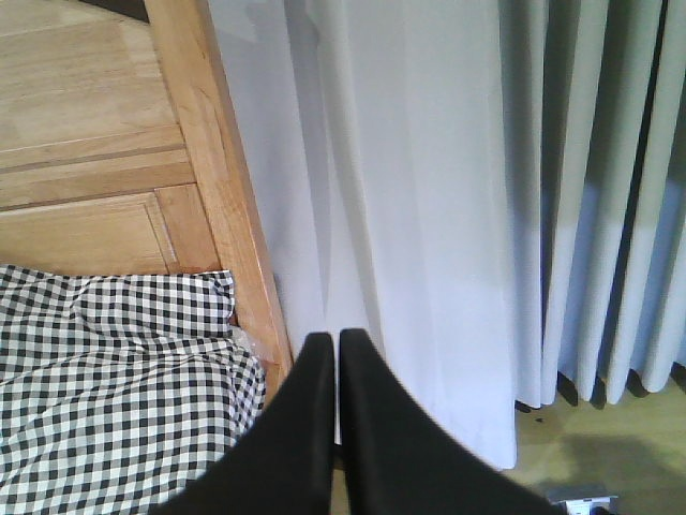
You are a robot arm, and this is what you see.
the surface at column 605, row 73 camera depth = 91.2 centimetres
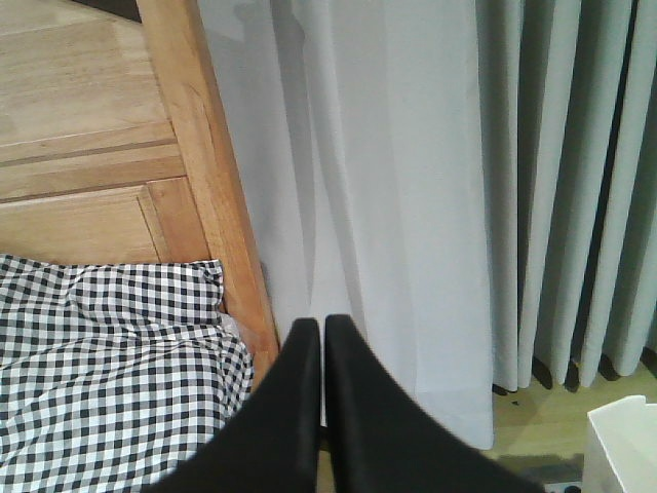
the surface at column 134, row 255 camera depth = 82.8 centimetres
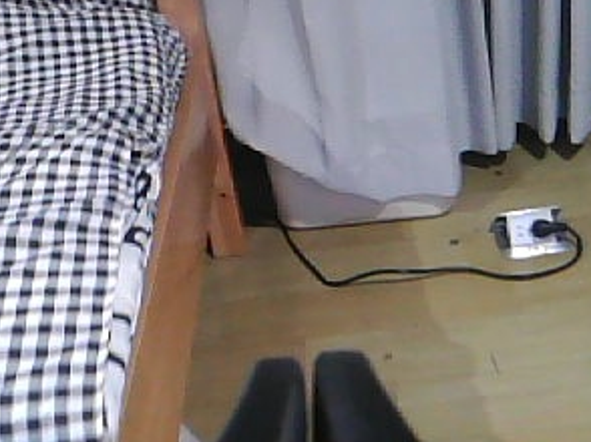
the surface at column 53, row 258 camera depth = 86.9 centimetres
